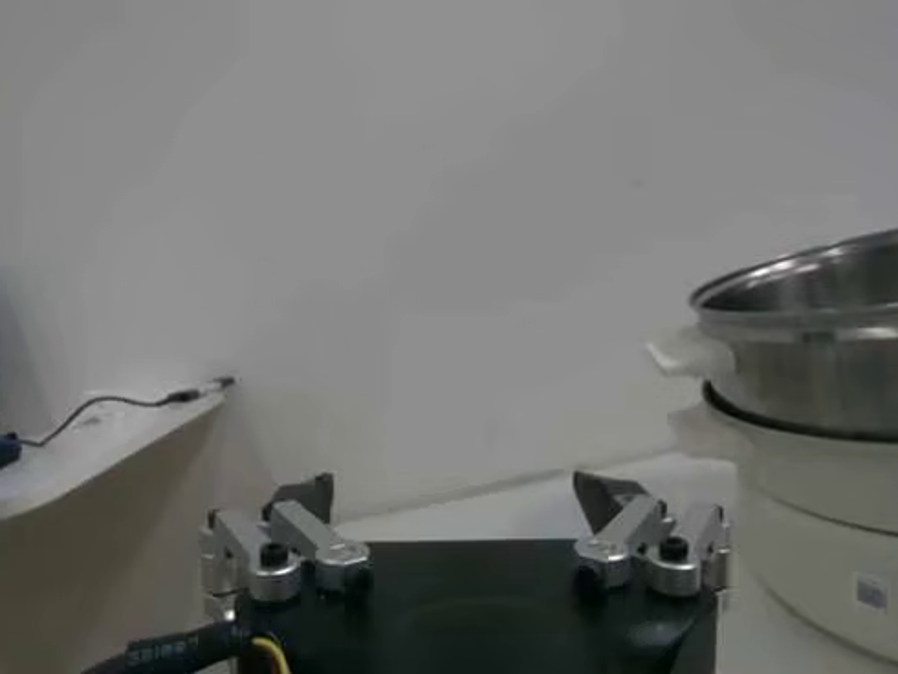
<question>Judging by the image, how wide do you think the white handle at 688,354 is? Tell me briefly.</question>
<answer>The span of the white handle at 688,354 from edge to edge is 56 mm.</answer>
